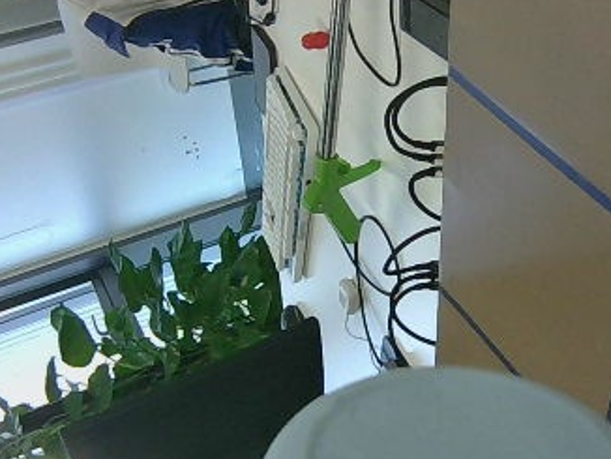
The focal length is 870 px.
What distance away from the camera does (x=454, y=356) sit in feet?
2.836

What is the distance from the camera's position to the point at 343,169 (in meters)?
1.016

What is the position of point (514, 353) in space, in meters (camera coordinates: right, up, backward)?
(0.180, -0.107, -0.740)

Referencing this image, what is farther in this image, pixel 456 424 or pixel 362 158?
pixel 362 158

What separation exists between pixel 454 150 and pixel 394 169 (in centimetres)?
30.7

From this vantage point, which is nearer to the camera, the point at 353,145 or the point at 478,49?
the point at 478,49

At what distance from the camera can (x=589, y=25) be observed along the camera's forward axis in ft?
1.675

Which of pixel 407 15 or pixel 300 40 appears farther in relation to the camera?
pixel 300 40

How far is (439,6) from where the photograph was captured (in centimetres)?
76.5

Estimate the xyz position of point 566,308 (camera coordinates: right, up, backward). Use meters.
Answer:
(0.195, -0.059, -0.637)

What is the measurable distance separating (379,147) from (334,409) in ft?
3.050

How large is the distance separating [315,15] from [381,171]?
8.38 inches

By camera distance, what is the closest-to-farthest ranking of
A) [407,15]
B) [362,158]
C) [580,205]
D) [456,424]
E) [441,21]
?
[456,424]
[580,205]
[441,21]
[407,15]
[362,158]

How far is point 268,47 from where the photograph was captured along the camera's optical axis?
128.9 centimetres

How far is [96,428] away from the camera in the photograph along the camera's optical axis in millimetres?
970

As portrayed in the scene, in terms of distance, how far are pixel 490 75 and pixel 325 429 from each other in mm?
539

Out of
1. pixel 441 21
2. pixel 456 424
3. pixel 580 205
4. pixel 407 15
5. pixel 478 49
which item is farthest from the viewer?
pixel 407 15

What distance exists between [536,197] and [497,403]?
516 millimetres

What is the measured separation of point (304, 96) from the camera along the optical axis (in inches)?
48.59

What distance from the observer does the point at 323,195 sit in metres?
1.020

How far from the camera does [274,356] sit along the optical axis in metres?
1.054

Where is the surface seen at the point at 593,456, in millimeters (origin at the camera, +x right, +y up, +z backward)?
(40, -32, -120)

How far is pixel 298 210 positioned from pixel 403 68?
1.691 ft
